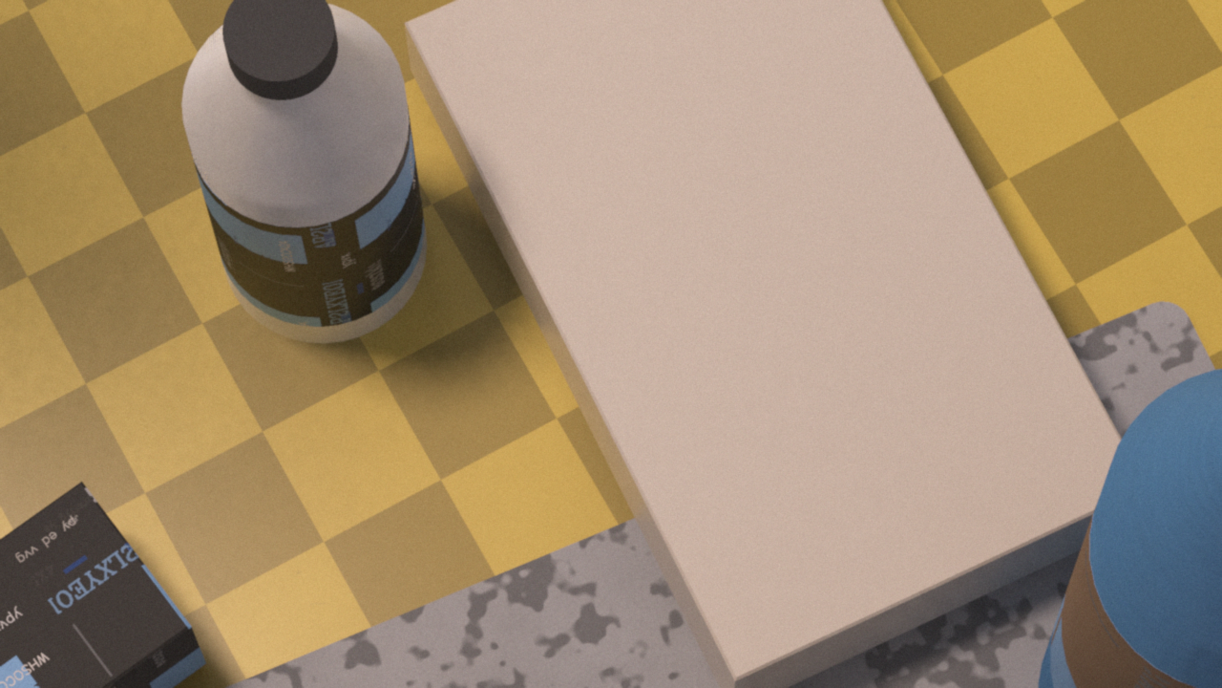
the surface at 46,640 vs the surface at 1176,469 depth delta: 17.2 cm
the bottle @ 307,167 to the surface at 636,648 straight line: 18.3 cm
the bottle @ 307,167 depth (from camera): 112.0 cm
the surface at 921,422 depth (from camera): 118.3 cm
